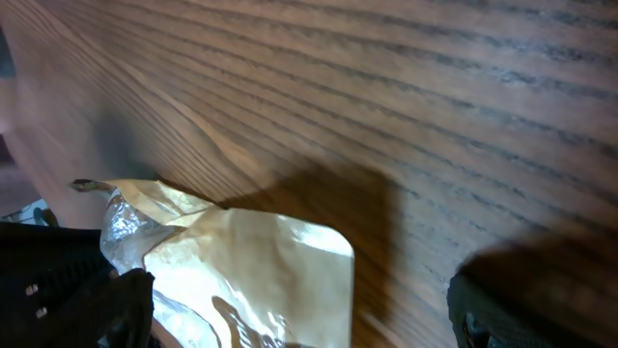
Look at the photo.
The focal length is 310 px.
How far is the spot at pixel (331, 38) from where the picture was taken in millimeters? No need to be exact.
94
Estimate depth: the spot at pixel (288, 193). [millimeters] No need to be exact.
132
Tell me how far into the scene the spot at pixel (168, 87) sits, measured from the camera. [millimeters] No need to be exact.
164
